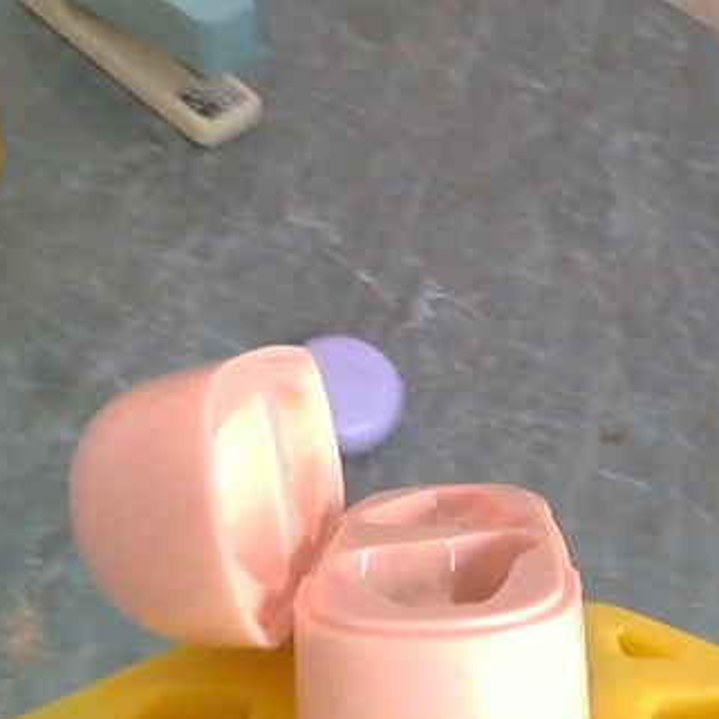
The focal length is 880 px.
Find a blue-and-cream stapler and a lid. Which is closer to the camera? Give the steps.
Blue-and-cream stapler: pixel (131, 7), depth ≈ 39.3 cm
Lid: pixel (198, 500), depth ≈ 6.2 cm
Compare the depths: 6.2 < 39.3
Answer: lid
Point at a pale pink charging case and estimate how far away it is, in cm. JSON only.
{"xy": [437, 682], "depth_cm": 5.2}
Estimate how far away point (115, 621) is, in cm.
28.4
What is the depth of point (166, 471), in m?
0.063
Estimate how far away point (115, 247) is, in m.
0.371
